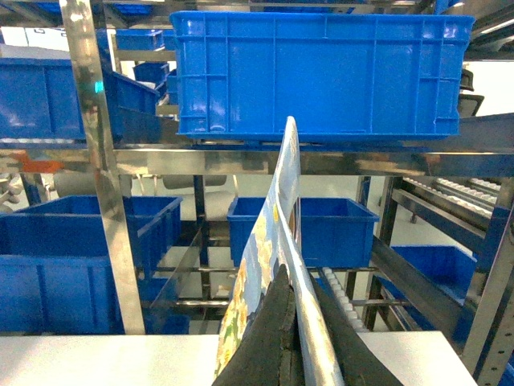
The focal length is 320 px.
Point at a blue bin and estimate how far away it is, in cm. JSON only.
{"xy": [356, 76], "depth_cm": 43.9}
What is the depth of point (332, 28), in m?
0.426
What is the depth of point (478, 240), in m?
0.753
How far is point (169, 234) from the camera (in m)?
1.123
